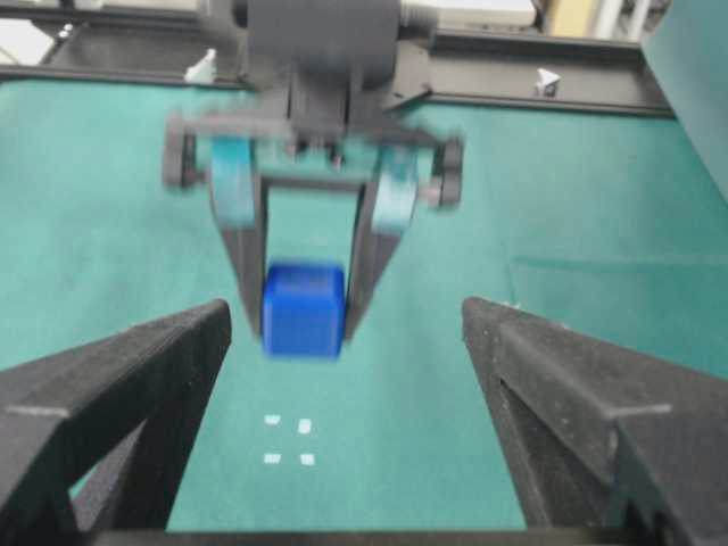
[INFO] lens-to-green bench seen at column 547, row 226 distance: 62 cm
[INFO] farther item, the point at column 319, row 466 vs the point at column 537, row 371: The point at column 319, row 466
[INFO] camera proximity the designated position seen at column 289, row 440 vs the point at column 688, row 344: The designated position seen at column 289, row 440
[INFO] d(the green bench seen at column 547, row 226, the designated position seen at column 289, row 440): 30 cm
